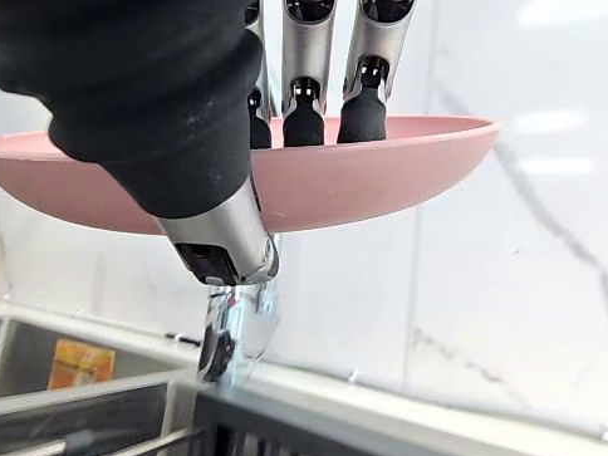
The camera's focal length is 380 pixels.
what is distance of the spot at pixel x=529, y=179 to the camera
[centimetres]
Answer:
40.7
Now find how far the spot at pixel x=280, y=303 is from the spot at pixel x=486, y=160. [centimetres]
Answer:
28.0
Okay, the spot at pixel x=354, y=233 versus the spot at pixel x=503, y=455: which one's closer to the camera?
Answer:
spot at pixel x=503, y=455
What's the camera depth reading for the spot at pixel x=486, y=160? [centimetres]
Answer:
43.0
